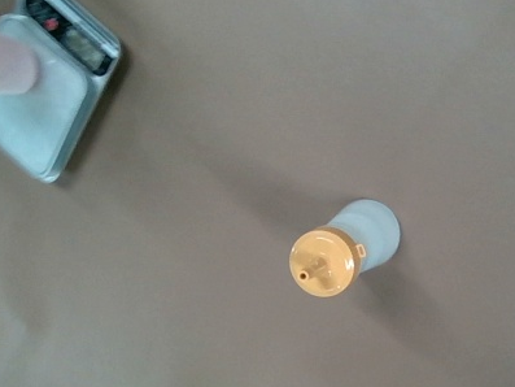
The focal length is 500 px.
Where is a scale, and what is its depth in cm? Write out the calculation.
Location: (36, 127)
Edges: (2, 149), (77, 3)
Apparent size = sqrt((77 - 2)^2 + (149 - 3)^2) = 164 px
True size: about 19.9 cm
Depth = focal length * true size / apparent size = 500 * 19.9 / 164 = 60.7 cm
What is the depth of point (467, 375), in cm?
53.1
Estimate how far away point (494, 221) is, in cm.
48.9
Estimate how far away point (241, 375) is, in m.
0.62
